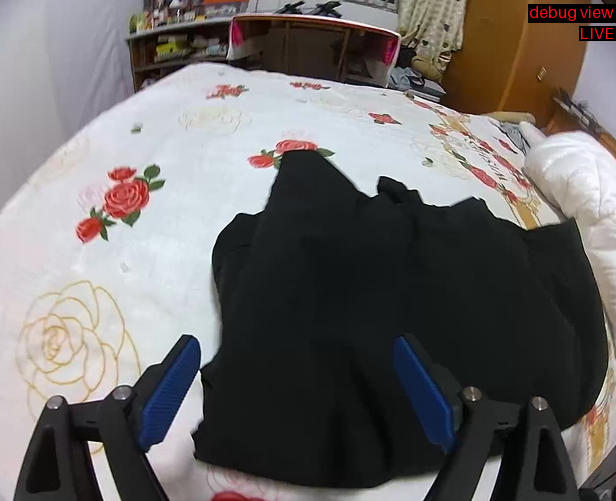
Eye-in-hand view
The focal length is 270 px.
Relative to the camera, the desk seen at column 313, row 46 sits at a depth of 51.7in.
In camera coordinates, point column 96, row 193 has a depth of 11.9in.
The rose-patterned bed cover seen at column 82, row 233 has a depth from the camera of 10.1in.
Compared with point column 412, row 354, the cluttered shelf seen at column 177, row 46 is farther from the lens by 41.4in.
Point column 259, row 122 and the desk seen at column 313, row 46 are 49.3in apart.
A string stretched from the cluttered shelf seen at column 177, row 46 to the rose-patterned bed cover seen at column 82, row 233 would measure 63.3in.
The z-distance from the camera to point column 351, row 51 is 50.8in.
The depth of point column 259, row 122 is 21.6in.
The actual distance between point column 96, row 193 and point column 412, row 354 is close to 17.1in.
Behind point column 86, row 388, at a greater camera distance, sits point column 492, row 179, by 17.2in.
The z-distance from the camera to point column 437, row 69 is 56.6in.
